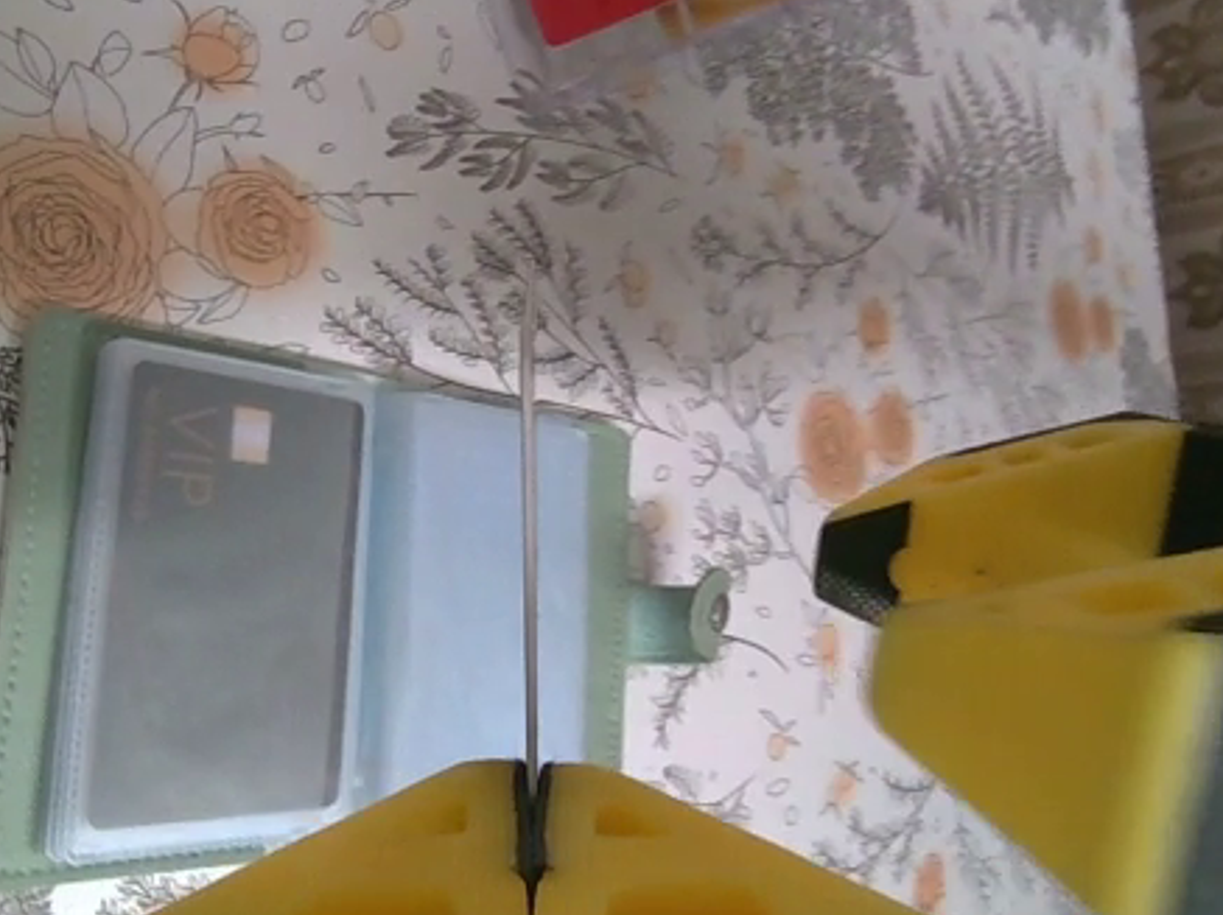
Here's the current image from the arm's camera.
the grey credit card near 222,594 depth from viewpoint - 21 centimeters.
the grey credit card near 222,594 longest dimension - 9 centimeters.
